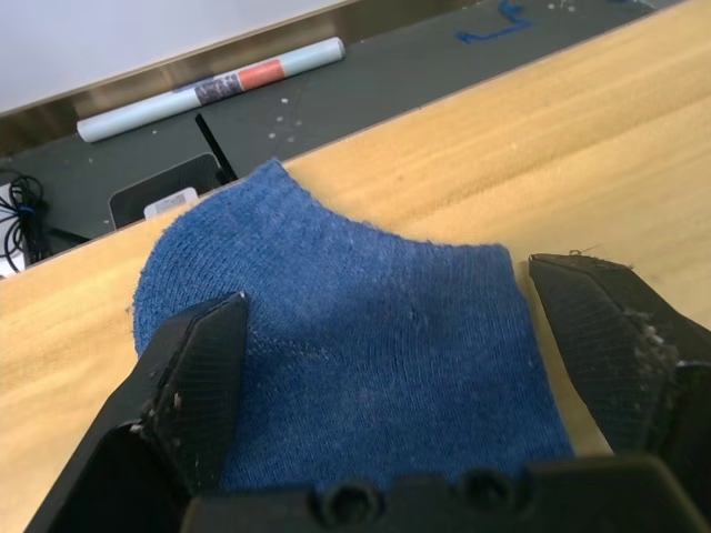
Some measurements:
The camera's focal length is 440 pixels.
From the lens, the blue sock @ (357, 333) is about 10 centimeters away.
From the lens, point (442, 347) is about 10 centimeters away.
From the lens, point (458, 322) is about 10 centimeters away.
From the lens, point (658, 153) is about 13 centimeters away.
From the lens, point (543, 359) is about 10 centimeters away.
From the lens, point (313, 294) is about 10 centimeters away.
